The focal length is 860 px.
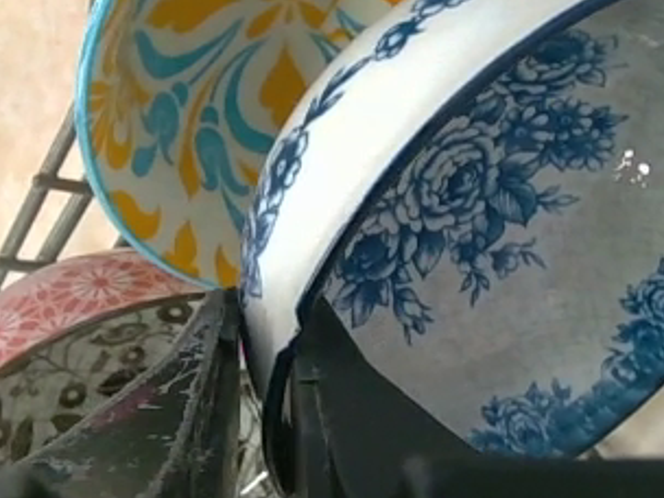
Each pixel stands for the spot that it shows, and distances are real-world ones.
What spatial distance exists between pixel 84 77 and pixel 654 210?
122 millimetres

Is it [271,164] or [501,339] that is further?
[501,339]

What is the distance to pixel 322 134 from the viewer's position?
0.120 m

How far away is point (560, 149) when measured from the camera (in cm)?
18.8

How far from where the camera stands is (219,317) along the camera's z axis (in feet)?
0.422

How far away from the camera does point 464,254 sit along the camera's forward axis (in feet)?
0.643

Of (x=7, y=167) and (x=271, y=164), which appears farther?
(x=7, y=167)

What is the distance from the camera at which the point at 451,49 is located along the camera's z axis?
112 millimetres

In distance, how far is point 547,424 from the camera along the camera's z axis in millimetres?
191

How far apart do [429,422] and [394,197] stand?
0.308 ft

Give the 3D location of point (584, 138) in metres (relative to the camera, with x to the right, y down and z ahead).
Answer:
(0.054, -0.024, 0.185)

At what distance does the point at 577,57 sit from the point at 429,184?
0.131 feet

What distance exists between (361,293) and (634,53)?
0.073 meters

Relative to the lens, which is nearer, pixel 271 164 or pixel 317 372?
pixel 317 372

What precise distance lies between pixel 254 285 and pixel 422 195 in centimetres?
7.0

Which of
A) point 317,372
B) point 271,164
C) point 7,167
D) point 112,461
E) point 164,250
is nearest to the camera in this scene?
point 112,461

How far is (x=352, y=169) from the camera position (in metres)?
0.111

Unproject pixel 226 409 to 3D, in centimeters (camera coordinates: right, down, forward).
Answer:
(-1.4, 2.1, 11.2)

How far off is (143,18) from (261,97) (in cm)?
4.4

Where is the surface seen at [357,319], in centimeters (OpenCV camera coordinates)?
(0.5, 1.5, 18.3)

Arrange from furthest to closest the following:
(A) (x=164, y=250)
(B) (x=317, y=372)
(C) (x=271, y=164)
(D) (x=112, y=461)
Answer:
1. (A) (x=164, y=250)
2. (C) (x=271, y=164)
3. (B) (x=317, y=372)
4. (D) (x=112, y=461)

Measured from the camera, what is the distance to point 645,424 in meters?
0.202

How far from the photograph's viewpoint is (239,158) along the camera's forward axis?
21.6 centimetres
